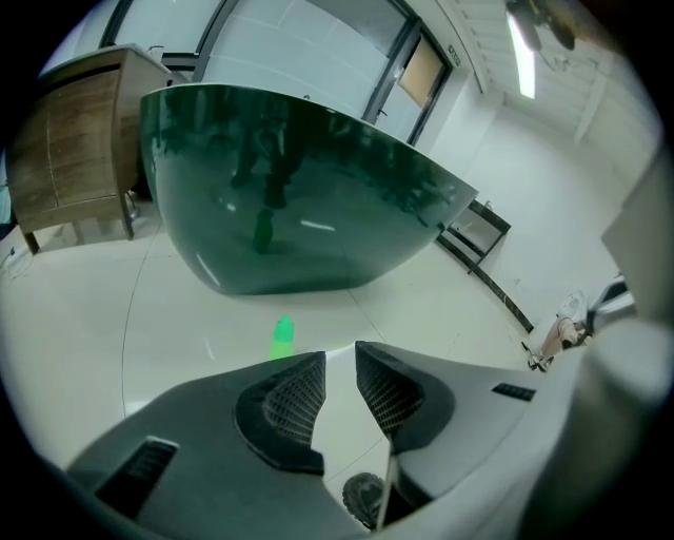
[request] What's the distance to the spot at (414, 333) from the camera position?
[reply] approximately 63.6 cm
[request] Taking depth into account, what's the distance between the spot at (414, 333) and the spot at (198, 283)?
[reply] approximately 85.1 cm
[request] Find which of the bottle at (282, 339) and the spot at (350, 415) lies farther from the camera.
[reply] the spot at (350, 415)
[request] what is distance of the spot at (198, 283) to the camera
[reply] approximately 41.7 cm
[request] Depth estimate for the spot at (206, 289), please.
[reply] approximately 41.9 cm
